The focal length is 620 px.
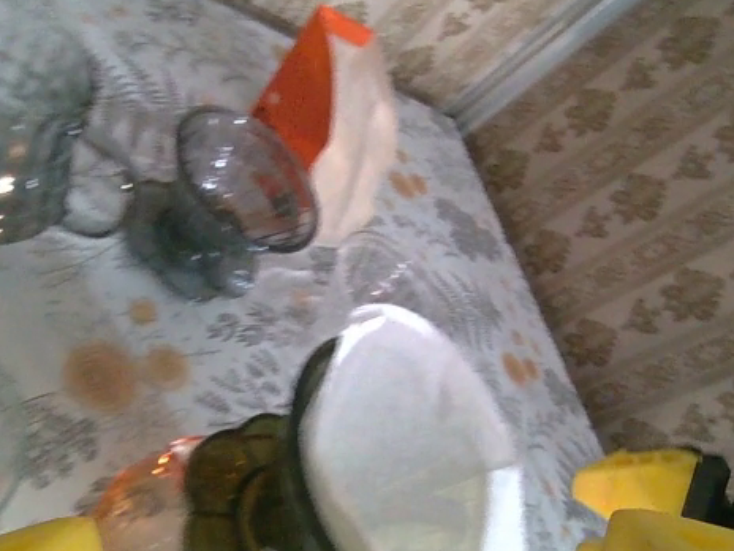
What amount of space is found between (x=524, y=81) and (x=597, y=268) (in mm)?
296

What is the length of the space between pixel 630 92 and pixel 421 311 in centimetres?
45.5

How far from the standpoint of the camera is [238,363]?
1.317 ft

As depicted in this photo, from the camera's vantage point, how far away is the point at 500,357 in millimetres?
669

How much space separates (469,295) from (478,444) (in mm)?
449

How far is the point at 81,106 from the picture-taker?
0.946 ft

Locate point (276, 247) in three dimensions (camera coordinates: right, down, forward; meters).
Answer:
(-0.053, -0.016, 0.356)

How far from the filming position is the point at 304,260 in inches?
20.01

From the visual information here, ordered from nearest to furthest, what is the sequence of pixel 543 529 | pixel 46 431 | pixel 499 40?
pixel 46 431 → pixel 543 529 → pixel 499 40

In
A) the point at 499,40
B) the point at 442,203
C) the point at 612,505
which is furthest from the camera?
the point at 499,40

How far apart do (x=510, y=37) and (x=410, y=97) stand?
166 mm

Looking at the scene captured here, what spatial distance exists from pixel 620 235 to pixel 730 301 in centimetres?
15.3

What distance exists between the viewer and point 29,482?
0.273 metres

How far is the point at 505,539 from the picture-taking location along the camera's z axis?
218 millimetres

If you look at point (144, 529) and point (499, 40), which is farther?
point (499, 40)

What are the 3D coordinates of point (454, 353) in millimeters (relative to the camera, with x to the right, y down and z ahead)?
(35, 32, 248)

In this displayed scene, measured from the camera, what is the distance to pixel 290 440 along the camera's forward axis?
0.611ft

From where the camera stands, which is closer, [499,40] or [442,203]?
[442,203]

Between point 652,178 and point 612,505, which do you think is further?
point 652,178

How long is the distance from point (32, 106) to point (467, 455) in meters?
0.244

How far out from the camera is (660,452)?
13.21 inches

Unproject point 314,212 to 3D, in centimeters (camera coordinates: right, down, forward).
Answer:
(-3.5, -4.0, 40.4)

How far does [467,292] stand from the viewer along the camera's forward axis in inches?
27.18
